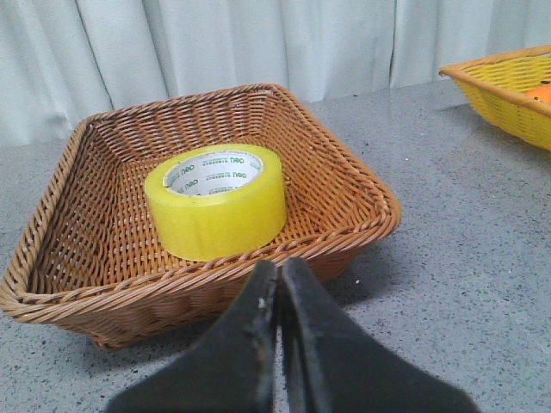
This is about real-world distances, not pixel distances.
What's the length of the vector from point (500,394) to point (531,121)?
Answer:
approximately 28.0 centimeters
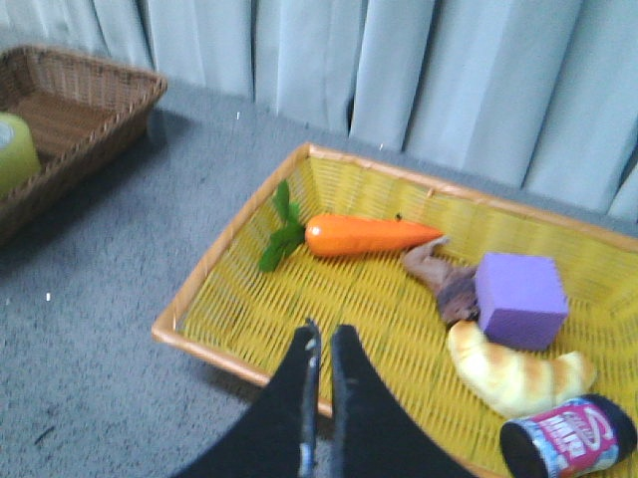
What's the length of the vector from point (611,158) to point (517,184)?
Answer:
approximately 10.7 centimeters
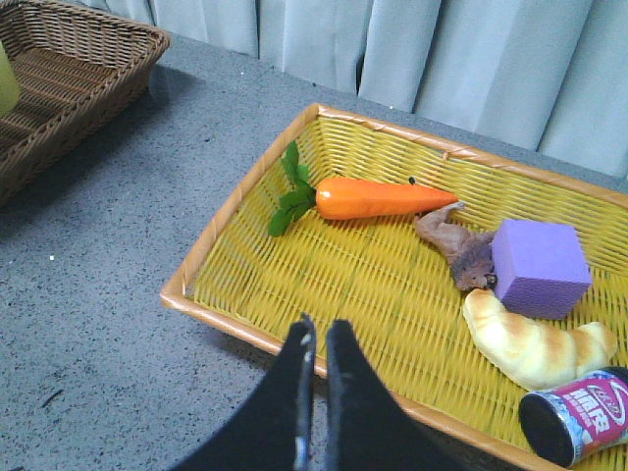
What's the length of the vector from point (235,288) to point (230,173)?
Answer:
approximately 17.6 centimeters
